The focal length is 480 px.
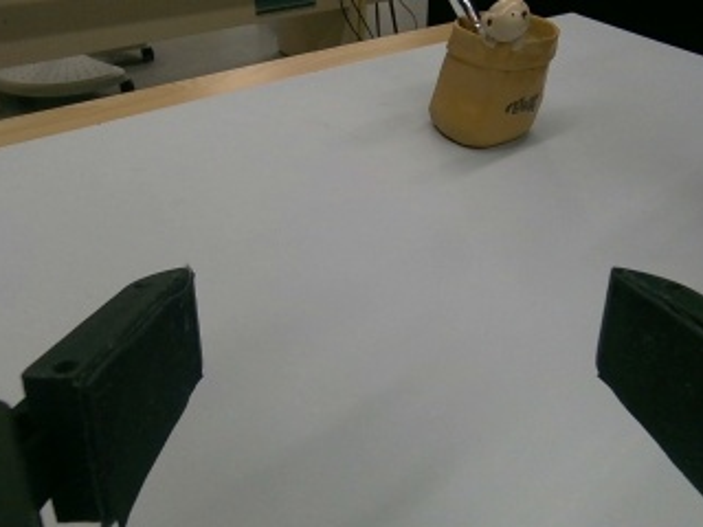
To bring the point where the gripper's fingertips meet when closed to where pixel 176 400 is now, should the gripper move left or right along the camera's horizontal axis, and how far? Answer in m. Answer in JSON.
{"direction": "left", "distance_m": 0.041}

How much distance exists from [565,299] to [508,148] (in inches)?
6.21

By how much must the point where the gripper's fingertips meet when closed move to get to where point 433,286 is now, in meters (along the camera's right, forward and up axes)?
(0.035, 0.145, -0.005)

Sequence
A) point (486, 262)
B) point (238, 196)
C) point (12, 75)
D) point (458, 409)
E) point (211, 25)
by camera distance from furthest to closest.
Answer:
1. point (12, 75)
2. point (211, 25)
3. point (238, 196)
4. point (486, 262)
5. point (458, 409)

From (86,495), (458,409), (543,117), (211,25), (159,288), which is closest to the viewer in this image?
(86,495)

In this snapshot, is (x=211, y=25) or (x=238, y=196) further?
(x=211, y=25)

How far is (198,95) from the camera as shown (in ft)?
1.505

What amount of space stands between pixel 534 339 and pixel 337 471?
116mm

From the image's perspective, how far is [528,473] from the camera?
0.186m

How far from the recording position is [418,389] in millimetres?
212

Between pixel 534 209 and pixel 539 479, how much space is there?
0.181 metres

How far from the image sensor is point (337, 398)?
20.7 cm

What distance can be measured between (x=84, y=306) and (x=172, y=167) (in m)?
0.130

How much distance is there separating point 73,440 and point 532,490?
0.172 meters

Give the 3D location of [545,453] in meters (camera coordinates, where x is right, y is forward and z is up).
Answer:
(0.078, 0.191, -0.077)

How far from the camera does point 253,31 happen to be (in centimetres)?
233.7

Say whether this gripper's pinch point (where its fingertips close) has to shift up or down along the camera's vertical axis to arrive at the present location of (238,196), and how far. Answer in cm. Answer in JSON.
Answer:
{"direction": "up", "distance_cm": 5.2}

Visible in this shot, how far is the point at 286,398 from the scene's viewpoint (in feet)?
0.678

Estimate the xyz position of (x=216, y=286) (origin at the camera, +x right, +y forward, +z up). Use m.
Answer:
(-0.072, 0.254, -0.012)

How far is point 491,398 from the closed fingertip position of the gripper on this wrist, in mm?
121

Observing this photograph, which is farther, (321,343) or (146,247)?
(146,247)

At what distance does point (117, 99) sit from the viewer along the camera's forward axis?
452mm

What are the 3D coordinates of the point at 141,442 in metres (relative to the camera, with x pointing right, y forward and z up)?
(-0.032, 0.072, -0.027)

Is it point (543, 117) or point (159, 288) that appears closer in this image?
point (159, 288)

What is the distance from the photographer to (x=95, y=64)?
5.675 ft

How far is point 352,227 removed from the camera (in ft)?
0.960

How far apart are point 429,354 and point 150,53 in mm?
2235
